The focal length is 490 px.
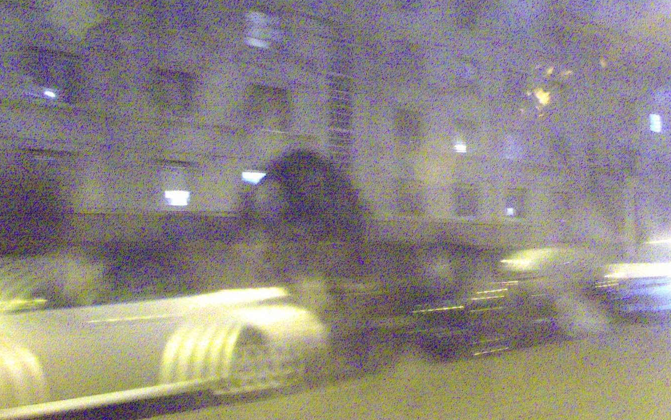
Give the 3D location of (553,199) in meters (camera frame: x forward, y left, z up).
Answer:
(27.68, -12.39, 0.57)

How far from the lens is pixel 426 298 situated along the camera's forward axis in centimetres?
630

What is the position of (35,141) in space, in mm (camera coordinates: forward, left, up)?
(15231, 9126, 1987)

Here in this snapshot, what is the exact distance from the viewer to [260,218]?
1302 centimetres

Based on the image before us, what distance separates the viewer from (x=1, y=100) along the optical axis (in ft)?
48.8

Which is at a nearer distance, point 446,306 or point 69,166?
point 446,306

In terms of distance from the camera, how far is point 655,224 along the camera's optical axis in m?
32.5

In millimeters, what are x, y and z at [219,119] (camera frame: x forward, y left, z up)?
(18157, 4213, 3181)

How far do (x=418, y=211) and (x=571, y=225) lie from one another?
11.1 metres

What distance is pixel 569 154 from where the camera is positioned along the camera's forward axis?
28.3 metres

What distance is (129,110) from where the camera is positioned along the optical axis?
16585 millimetres

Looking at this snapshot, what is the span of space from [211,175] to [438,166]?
10831mm

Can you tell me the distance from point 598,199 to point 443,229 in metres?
12.9

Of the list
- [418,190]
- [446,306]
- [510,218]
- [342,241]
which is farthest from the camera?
[510,218]

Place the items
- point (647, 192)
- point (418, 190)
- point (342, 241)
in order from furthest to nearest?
point (647, 192) → point (418, 190) → point (342, 241)

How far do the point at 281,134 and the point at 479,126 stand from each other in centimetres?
1089

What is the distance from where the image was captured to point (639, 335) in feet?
23.5

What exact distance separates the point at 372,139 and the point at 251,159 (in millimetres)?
5692

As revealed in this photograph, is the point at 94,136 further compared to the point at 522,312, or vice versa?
the point at 94,136

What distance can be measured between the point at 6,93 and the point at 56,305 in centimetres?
1398

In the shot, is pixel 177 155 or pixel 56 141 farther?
pixel 177 155

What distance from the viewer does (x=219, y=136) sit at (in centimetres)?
1805

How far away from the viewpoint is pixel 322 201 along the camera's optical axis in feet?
42.9
